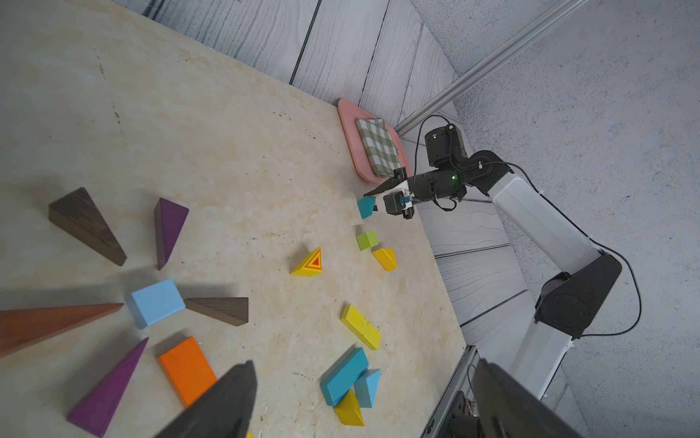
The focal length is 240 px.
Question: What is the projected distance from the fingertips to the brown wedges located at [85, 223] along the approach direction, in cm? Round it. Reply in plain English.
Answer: The forward distance from the fingertips along the gripper's pointing direction to the brown wedges located at [85, 223] is 12 cm.

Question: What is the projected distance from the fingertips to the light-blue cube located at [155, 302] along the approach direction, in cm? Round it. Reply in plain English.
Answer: The forward distance from the fingertips along the gripper's pointing direction to the light-blue cube located at [155, 302] is 10 cm.

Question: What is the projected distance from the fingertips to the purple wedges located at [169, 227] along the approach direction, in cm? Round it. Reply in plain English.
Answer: The forward distance from the fingertips along the gripper's pointing direction to the purple wedges located at [169, 227] is 15 cm.

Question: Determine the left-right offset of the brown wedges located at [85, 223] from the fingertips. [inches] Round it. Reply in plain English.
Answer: Taken left-right from the claw, the brown wedges located at [85, 223] is located 9 in left.

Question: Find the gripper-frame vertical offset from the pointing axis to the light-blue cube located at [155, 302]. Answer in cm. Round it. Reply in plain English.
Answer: The up/down offset of the light-blue cube located at [155, 302] from the tool axis, in the gripper frame, is 6 cm down.

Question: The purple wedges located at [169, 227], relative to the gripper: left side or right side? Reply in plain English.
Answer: In this image, the purple wedges located at [169, 227] sits on the gripper's left.

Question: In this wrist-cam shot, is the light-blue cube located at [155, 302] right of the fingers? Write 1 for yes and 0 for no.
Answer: 0

